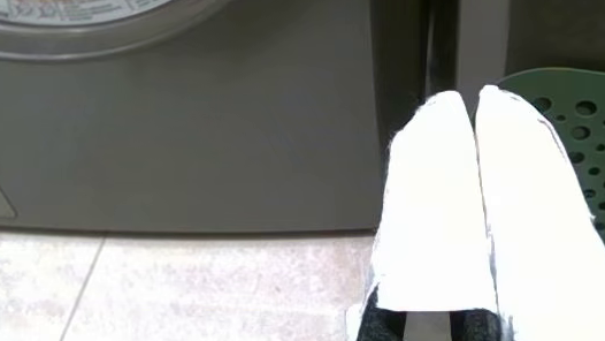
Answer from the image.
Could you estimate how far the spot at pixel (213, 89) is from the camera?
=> The camera is 71.4 centimeters from the spot at pixel (213, 89).
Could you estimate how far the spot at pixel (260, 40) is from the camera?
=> The camera is 66.4 centimeters from the spot at pixel (260, 40).
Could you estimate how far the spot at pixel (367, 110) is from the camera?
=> The camera is 71.7 centimeters from the spot at pixel (367, 110).
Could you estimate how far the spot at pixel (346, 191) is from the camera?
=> The camera is 81.3 centimeters from the spot at pixel (346, 191).
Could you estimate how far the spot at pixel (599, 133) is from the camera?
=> The camera is 62.7 centimeters from the spot at pixel (599, 133).
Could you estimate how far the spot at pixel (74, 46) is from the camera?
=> The camera is 69.8 centimeters from the spot at pixel (74, 46).
